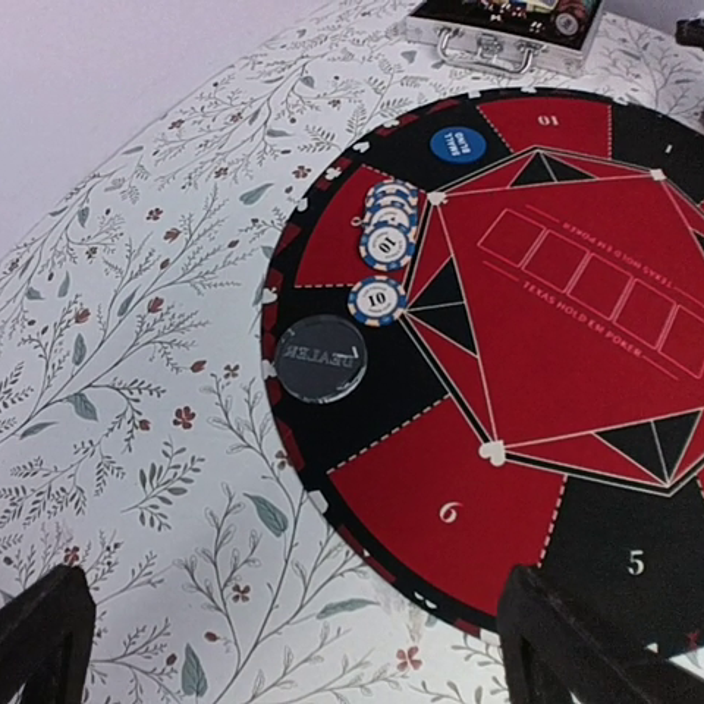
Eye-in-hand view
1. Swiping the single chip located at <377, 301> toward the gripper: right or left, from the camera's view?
left
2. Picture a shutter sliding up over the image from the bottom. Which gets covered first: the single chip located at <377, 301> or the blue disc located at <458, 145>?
the single chip
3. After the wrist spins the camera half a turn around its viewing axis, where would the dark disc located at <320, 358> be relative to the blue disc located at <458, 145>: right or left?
right
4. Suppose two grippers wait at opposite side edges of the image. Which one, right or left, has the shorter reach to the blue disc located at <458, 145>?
right
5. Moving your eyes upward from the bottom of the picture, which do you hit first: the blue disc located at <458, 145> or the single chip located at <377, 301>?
the single chip
